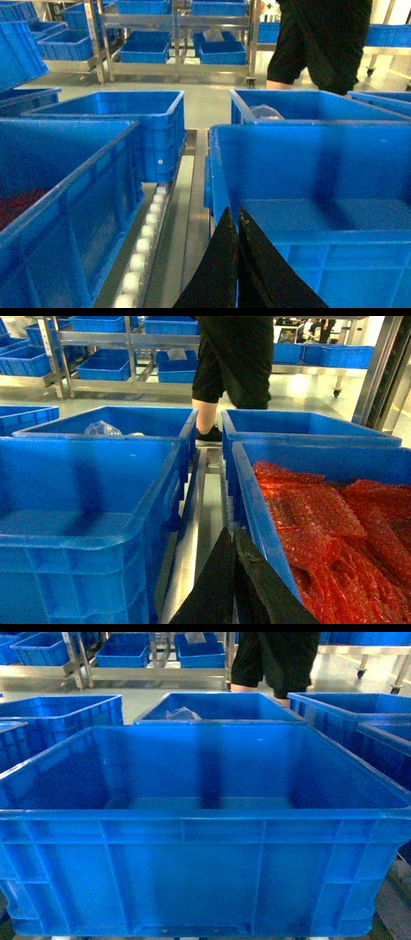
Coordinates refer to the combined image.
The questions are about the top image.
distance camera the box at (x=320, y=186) 0.525 m.
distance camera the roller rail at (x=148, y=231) 0.450 m.
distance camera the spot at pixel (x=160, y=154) 0.579 m.
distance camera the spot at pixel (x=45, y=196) 0.238 m.
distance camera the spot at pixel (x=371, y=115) 0.652 m.
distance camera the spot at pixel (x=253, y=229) 0.083 m.
